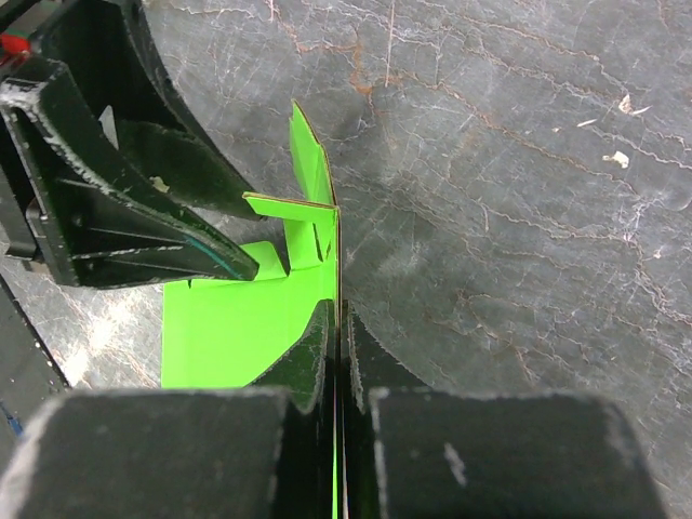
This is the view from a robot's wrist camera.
The estimated depth of the paper box at (227, 324) from the camera is 25 cm.
The estimated depth of the spot at pixel (196, 127) from the camera is 21 cm.
The estimated depth of the spot at pixel (135, 182) from the camera is 16 cm.
The estimated depth of the spot at pixel (76, 155) from the camera is 13 cm.
